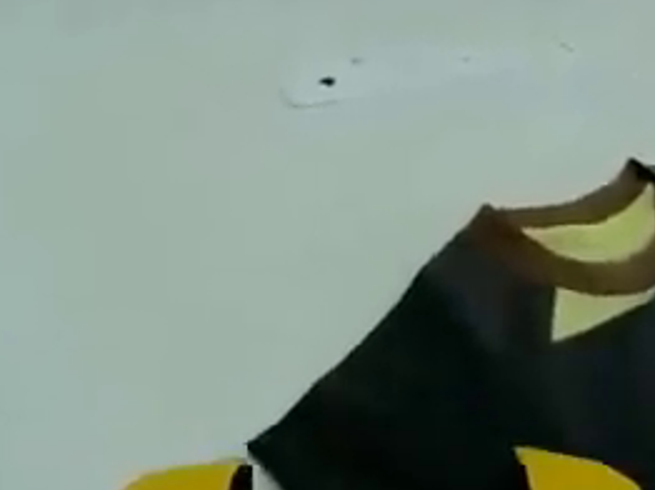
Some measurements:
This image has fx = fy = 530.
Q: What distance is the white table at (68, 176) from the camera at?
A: About 0.241m.
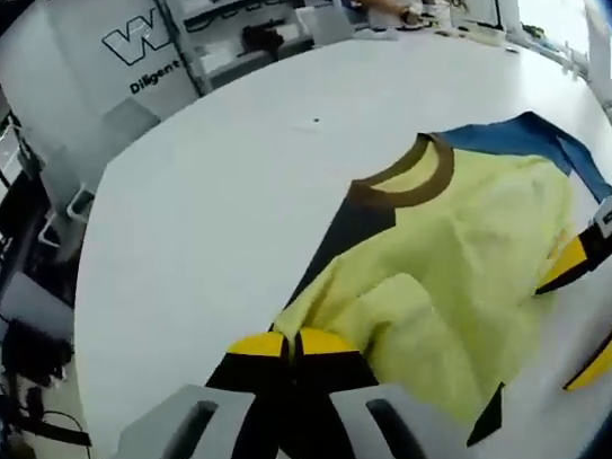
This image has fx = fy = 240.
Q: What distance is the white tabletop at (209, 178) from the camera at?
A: About 0.312m.
